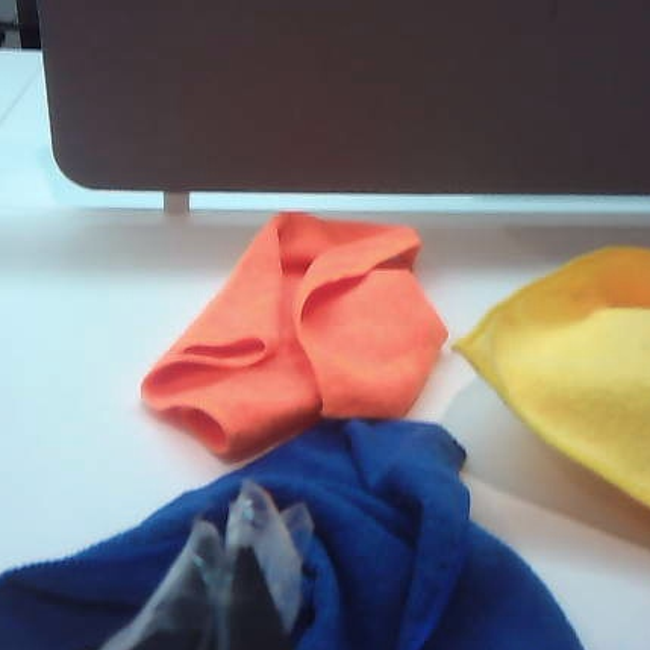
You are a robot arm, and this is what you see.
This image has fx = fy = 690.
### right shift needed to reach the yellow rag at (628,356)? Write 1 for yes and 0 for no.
1

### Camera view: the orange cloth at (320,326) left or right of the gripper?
Right

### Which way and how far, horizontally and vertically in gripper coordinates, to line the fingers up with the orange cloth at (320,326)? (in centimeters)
Right 2.4 centimeters, then down 14.2 centimeters

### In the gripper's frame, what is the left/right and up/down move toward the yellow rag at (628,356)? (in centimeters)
Right 17.4 centimeters, then down 11.5 centimeters

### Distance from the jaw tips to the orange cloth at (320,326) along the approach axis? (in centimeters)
Roughly 29.1 centimeters

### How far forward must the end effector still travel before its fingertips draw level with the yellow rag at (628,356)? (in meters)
Roughly 0.221 meters

